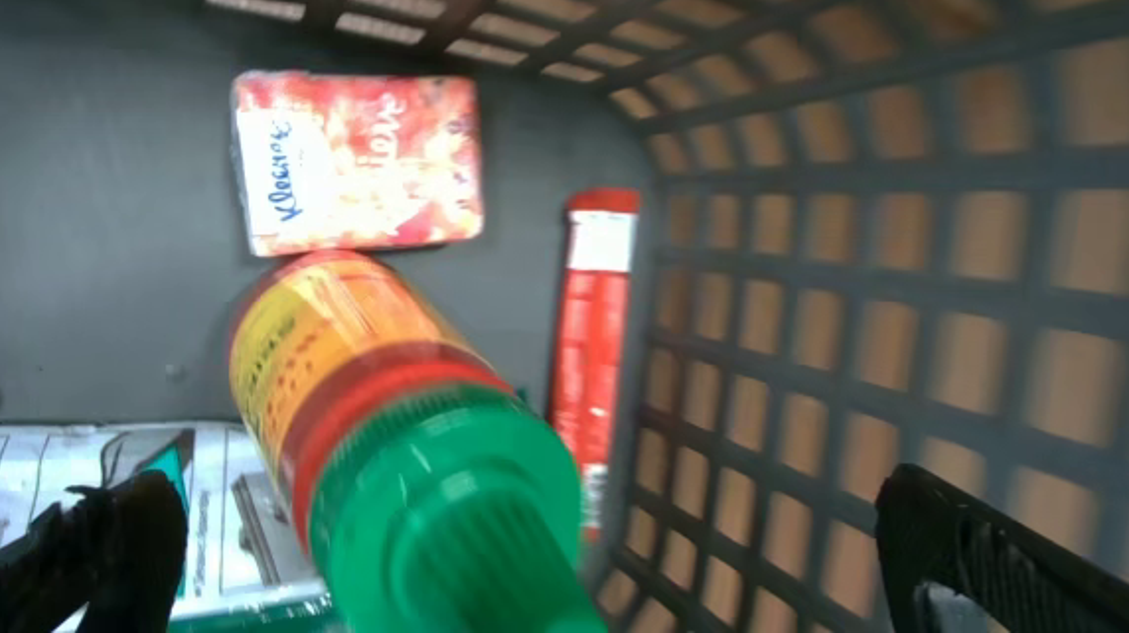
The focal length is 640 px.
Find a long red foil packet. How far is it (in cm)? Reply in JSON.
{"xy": [604, 210], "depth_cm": 25.8}
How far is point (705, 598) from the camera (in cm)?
23.6
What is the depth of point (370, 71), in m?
0.217
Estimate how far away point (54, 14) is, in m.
0.181
